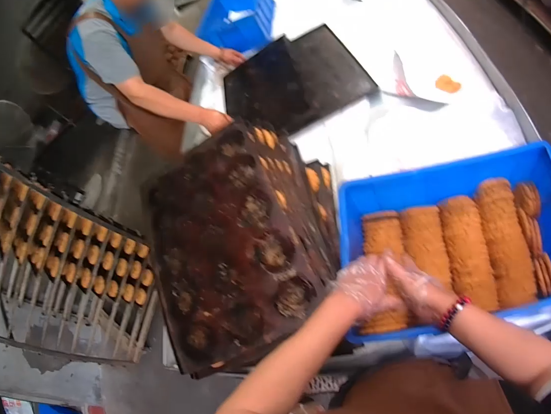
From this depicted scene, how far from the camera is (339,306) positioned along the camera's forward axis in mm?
475

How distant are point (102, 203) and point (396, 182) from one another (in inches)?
96.32

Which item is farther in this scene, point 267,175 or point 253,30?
point 253,30

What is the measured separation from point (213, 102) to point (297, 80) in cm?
42.2

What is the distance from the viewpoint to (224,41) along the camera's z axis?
4.456 ft

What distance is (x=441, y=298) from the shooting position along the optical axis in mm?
447

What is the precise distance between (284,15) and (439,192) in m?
1.314

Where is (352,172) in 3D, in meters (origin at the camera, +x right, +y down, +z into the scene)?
(0.225, -0.100, 0.884)

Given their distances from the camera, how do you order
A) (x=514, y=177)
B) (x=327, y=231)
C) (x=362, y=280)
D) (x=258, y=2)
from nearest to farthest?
1. (x=362, y=280)
2. (x=514, y=177)
3. (x=327, y=231)
4. (x=258, y=2)

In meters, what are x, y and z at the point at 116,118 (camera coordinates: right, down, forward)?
(-0.715, -0.371, 1.198)

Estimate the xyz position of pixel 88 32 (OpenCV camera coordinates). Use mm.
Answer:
(-650, -554, 775)

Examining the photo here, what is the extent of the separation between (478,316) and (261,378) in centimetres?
33.7

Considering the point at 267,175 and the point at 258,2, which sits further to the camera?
the point at 258,2

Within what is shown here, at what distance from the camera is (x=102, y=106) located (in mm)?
1157

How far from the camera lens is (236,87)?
136.1 centimetres

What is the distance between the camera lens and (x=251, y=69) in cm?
135.3

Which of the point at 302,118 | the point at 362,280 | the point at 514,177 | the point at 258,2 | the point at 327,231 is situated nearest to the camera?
the point at 362,280

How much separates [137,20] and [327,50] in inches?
31.99

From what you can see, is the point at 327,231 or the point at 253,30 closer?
the point at 327,231

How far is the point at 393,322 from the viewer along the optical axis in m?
0.533

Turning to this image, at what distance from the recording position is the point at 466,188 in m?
0.659

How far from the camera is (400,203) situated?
72.4cm

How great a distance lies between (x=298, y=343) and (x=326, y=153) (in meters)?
0.691
